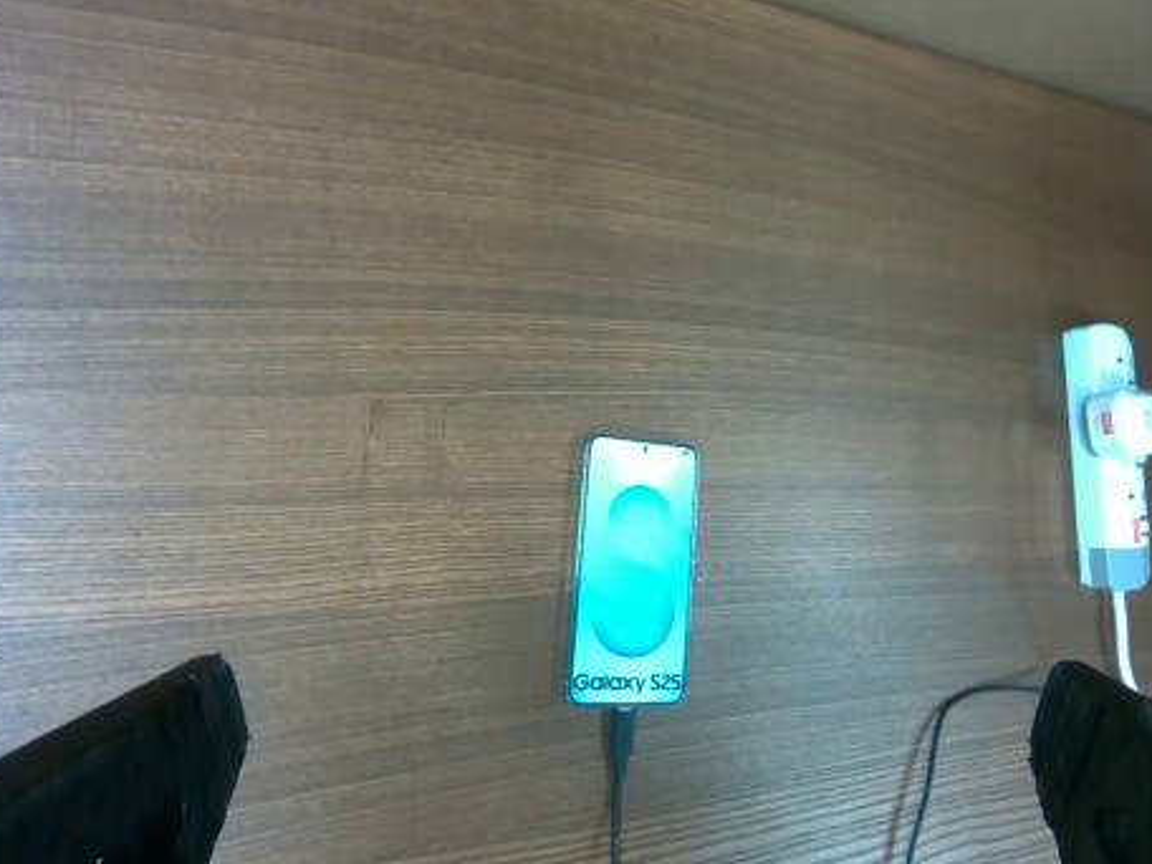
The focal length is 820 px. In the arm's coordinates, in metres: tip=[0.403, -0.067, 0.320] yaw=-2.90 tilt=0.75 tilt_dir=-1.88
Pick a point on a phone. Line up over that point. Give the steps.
Phone: pixel (640, 476)
Spot straight below the gripper: (346, 582)
Error right in the image ≈ 0.153 m
Error up in the image ≈ 0.058 m
Image right, in the arm's axes = (cos(yaw), sin(yaw)) = (cos(-2.90), sin(-2.90)) = (-0.971, -0.239)
Image up, in the arm's axes = (-sin(yaw), cos(yaw)) = (0.239, -0.971)
Move = error right × image right + error up × image up = 0.153 × (-0.971, -0.239) + 0.058 × (0.239, -0.971) = (-0.135, -0.093) m
New position = tip + move = (0.403, -0.067) + (-0.135, -0.093) = (0.268, -0.160) m
Distance to move = √((-0.135)² + (-0.093)²) = 0.164 m
Lined up before the move (within 0.02 m)? 0.164 ≥ 0.02, so no
